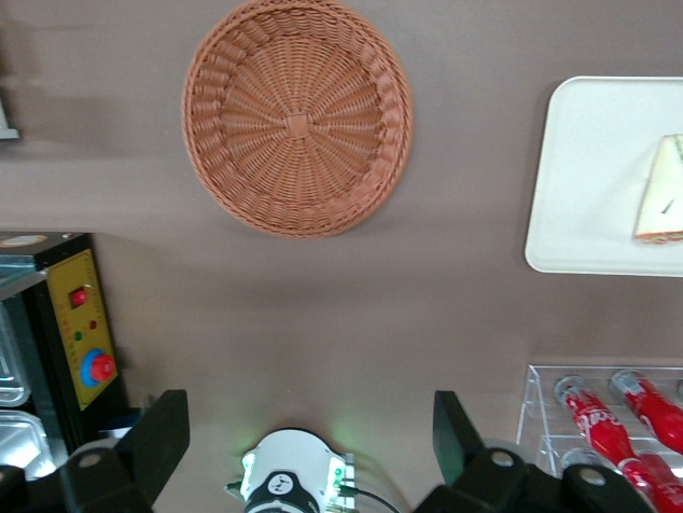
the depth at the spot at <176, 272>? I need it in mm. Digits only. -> 666
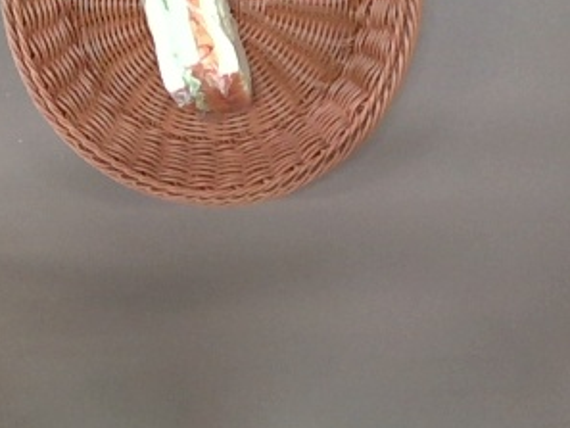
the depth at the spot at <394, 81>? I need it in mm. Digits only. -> 534
